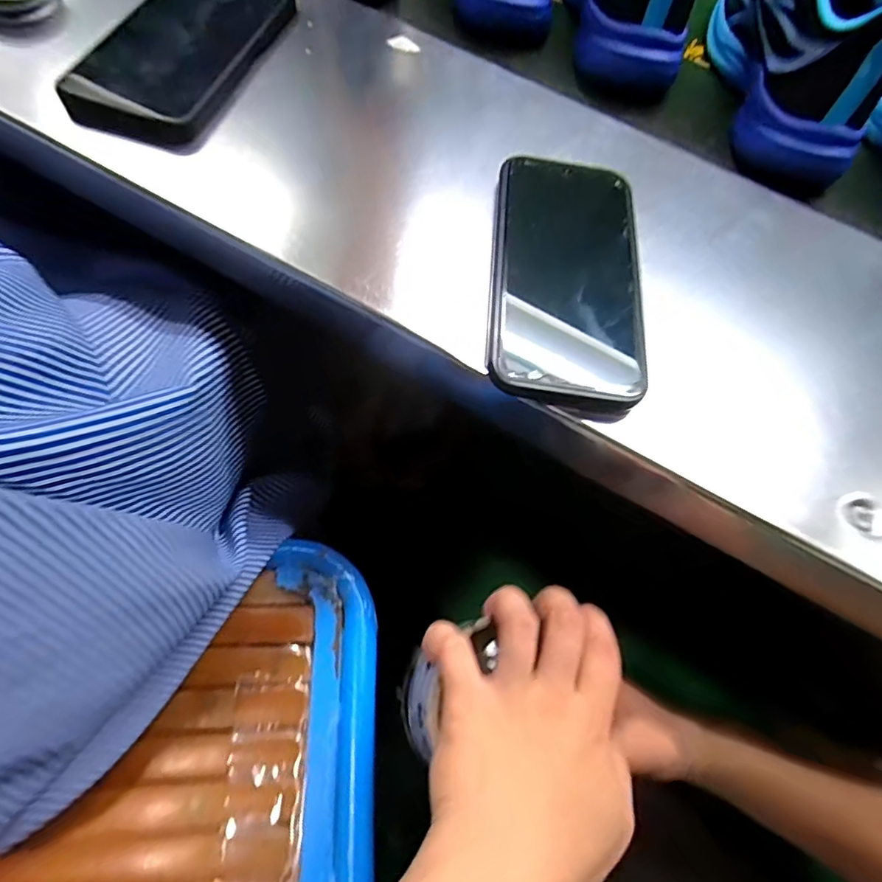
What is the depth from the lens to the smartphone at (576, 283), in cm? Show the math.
Edge pixels: (578, 164), (564, 403)
Physical span parallel to the image plane ≈ 12.8 cm
Apparent span = √((578 - 564)² + (403 - 164)²) = 239 px
Focal length ≈ 550 px
Distance = focal length × physical span / apparent span = 550 × 12.8 / 239 = 29.5 cm
